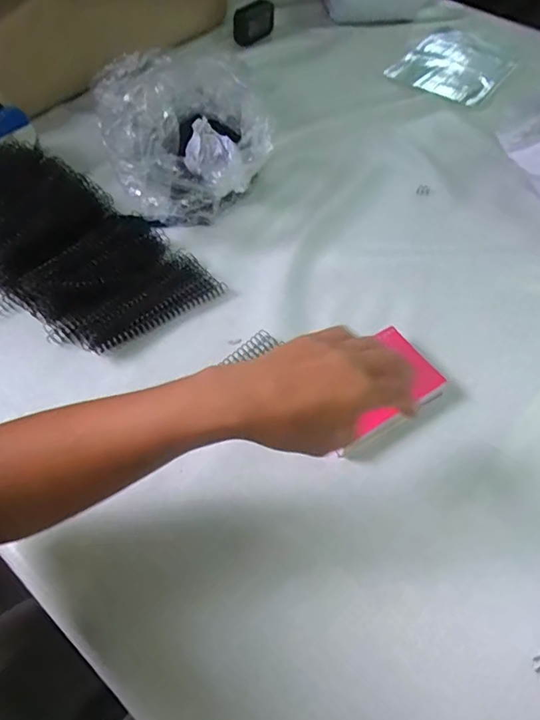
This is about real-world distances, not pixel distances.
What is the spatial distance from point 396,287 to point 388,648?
372 mm

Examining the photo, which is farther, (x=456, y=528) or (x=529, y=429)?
(x=529, y=429)

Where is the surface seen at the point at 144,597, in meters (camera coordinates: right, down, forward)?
(-0.096, 0.181, 0.379)

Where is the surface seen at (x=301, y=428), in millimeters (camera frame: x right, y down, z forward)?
(20, 43, 312)

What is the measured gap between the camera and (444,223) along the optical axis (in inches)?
25.77

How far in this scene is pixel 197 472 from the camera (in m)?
0.440

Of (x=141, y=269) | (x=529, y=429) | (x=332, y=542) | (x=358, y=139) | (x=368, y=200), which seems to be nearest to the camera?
(x=332, y=542)

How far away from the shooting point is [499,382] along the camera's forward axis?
1.692 ft

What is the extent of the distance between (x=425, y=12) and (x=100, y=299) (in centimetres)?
100.8

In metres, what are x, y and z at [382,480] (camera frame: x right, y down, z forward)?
(0.100, 0.108, 0.442)

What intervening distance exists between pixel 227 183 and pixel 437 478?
1.310ft

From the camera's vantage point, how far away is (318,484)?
1.457 feet

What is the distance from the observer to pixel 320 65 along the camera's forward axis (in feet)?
2.940

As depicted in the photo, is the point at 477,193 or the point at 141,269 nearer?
the point at 141,269

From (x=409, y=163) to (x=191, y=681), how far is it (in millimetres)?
684

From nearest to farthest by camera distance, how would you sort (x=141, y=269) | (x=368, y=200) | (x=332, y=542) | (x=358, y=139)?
(x=332, y=542)
(x=141, y=269)
(x=368, y=200)
(x=358, y=139)

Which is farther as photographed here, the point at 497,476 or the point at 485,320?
the point at 485,320

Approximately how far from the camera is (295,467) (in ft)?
1.483

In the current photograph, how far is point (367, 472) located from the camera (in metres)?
0.447

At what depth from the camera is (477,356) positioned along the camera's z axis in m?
0.536

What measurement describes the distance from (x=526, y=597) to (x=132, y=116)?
0.617 meters

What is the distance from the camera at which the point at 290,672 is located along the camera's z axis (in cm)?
36.4

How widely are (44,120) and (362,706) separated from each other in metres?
0.818
